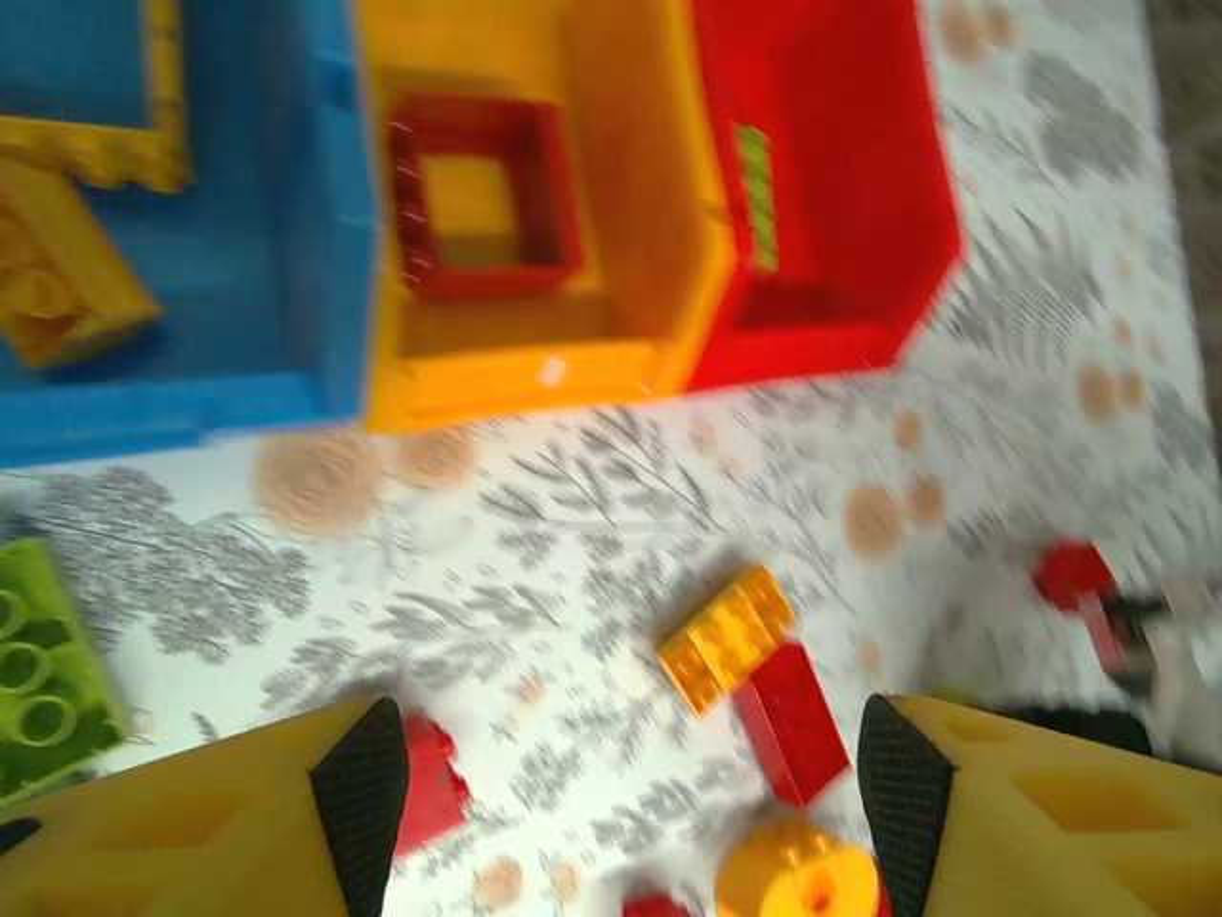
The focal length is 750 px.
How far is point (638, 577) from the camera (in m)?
0.311
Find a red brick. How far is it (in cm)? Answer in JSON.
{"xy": [789, 717], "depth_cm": 31.3}
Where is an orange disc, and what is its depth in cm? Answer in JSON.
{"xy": [810, 879], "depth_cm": 29.8}
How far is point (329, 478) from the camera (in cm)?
25.9
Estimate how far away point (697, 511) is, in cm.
32.7
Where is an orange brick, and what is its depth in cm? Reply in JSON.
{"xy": [724, 631], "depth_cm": 30.5}
